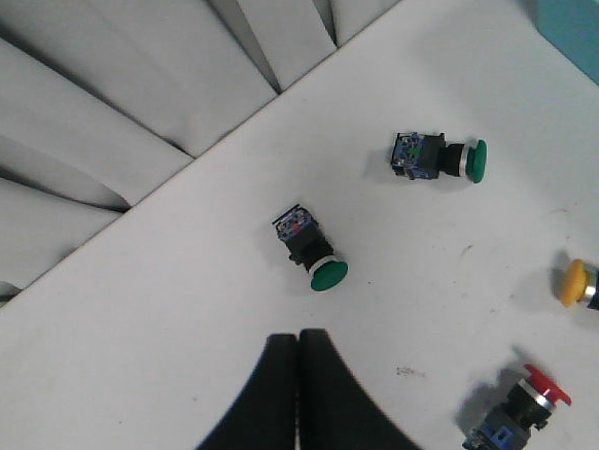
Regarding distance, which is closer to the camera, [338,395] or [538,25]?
[338,395]

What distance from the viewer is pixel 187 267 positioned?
0.522 m

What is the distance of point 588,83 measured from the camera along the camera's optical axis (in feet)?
1.458

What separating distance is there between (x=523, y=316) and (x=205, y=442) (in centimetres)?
40.2

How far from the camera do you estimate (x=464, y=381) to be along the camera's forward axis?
0.419m

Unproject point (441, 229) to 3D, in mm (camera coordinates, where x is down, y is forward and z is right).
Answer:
(4, 455, 128)

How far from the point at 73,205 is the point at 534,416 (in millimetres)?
433

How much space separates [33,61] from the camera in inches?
13.37

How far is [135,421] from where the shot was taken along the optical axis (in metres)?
0.502

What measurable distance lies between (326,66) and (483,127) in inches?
6.95

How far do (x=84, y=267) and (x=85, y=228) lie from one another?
0.168 feet

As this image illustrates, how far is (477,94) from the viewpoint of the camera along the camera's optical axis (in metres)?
0.475

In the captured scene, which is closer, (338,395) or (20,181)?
(338,395)

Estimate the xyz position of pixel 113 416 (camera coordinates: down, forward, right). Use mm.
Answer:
(186, 508, -181)

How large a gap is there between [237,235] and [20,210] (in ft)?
0.640

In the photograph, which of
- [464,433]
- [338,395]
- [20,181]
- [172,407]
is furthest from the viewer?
[172,407]

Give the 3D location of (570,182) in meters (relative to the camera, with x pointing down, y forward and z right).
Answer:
(-0.036, 0.428, 0.231)

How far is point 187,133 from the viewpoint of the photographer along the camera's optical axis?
51.2cm

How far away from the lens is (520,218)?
0.435 metres

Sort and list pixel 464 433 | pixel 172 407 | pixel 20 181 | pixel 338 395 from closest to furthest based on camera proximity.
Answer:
pixel 338 395 < pixel 464 433 < pixel 20 181 < pixel 172 407

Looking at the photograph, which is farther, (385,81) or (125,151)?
(385,81)

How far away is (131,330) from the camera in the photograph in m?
0.523

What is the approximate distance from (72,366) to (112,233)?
14.1cm
